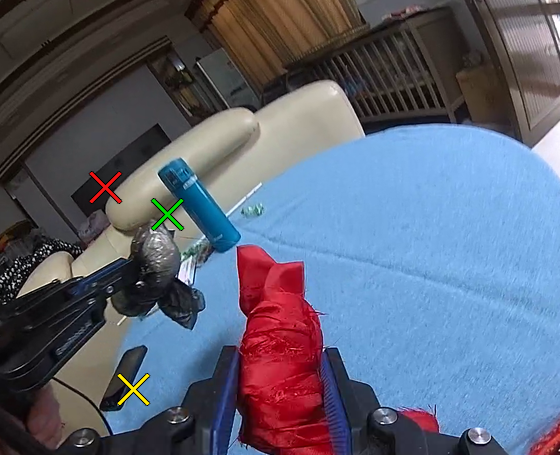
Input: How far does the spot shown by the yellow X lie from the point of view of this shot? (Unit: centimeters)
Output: Around 42.0 centimetres
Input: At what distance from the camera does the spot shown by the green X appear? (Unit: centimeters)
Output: Around 87.9 centimetres
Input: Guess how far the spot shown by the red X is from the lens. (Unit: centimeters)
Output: Around 399.1 centimetres
